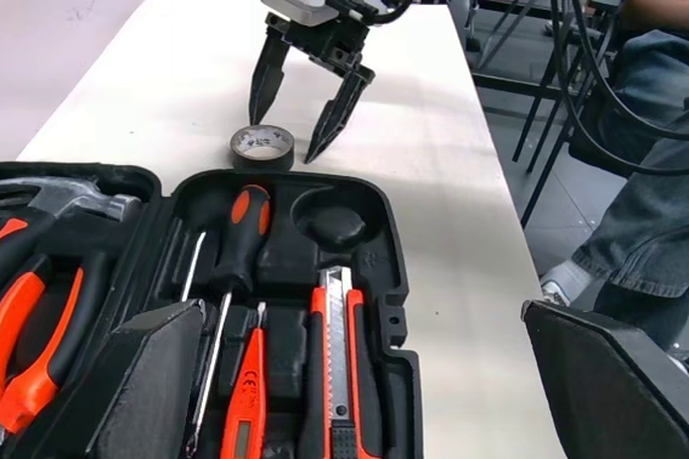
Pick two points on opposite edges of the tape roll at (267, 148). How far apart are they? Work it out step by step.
Real size ~ 4.6 cm
Opposite edges: (231, 148), (293, 148)
Size in pixels = 293 - 231 = 62 px
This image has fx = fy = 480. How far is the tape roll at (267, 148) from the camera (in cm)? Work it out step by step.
Distance from the camera = focal length * real size / size in pixels = 480 * 4.6 / 62 = 35.6 cm
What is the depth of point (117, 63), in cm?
45.4
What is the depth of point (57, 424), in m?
0.06
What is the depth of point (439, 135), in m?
0.42
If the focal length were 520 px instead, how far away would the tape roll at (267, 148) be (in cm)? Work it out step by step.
Distance from the camera = focal length * real size / size in pixels = 520 * 4.6 / 62 = 38.6 cm
